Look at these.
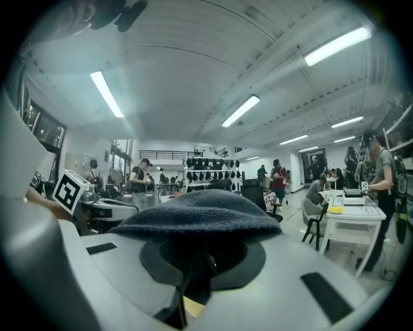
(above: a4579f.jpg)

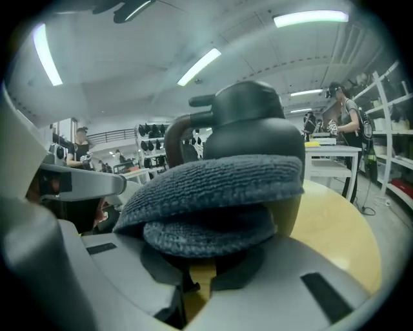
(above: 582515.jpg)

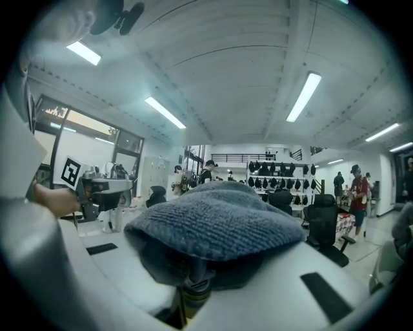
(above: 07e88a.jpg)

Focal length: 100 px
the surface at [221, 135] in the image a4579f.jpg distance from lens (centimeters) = 397
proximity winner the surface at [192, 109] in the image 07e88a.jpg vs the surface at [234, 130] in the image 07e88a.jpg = surface at [192, 109] in the image 07e88a.jpg
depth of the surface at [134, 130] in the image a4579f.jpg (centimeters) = 278
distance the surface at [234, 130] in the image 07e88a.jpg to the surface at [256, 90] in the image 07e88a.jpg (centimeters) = 163
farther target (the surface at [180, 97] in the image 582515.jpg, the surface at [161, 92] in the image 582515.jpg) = surface at [180, 97] in the image 582515.jpg
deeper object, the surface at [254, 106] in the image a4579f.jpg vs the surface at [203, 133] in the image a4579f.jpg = surface at [203, 133] in the image a4579f.jpg
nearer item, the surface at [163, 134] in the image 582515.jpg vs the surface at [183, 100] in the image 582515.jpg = surface at [163, 134] in the image 582515.jpg
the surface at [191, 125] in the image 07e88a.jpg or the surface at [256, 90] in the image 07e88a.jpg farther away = surface at [191, 125] in the image 07e88a.jpg
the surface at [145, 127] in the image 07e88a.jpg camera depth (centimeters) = 304
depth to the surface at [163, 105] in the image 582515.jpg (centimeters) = 314
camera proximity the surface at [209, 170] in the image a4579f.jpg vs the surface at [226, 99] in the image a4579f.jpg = surface at [226, 99] in the image a4579f.jpg
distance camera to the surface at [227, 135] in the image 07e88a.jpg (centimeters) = 351
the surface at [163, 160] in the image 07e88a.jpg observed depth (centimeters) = 345
